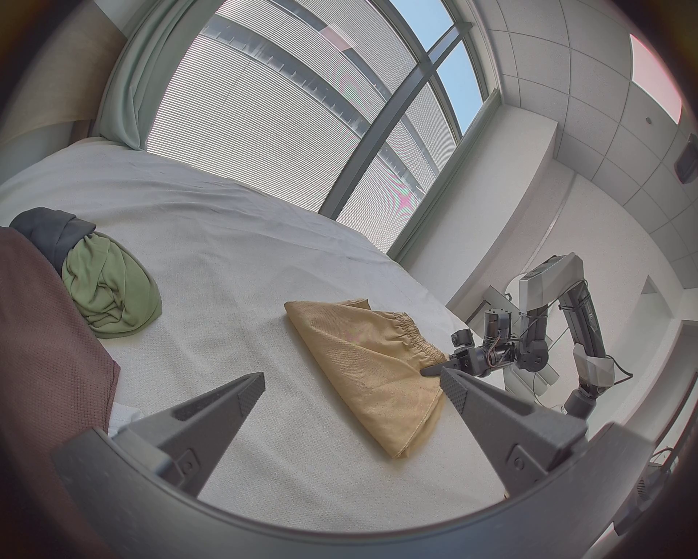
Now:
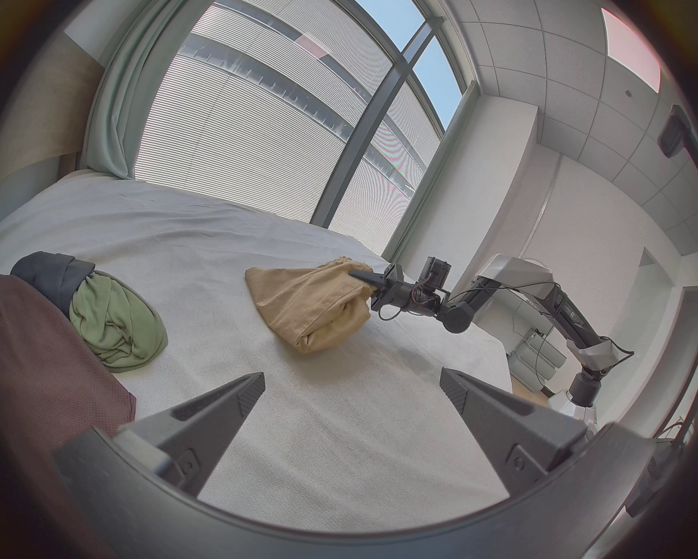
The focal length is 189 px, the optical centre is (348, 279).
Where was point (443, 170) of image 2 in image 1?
[455, 176]
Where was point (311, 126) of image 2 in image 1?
[328, 117]
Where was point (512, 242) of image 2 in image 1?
[517, 255]
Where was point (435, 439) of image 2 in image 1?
[431, 442]
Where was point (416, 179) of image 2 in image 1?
[428, 182]
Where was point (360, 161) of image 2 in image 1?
[373, 158]
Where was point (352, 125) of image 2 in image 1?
[369, 121]
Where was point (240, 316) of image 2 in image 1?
[241, 294]
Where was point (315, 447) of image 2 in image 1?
[309, 440]
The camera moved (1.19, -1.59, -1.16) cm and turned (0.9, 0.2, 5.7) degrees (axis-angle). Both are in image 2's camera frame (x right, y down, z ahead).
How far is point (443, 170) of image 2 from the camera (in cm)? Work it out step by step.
In image 1: (455, 176)
Lens distortion: too large to triangulate
Depth ≈ 183.3 cm
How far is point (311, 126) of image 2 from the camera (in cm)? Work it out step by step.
In image 1: (328, 117)
Lens distortion: too large to triangulate
Depth ≈ 103.7 cm
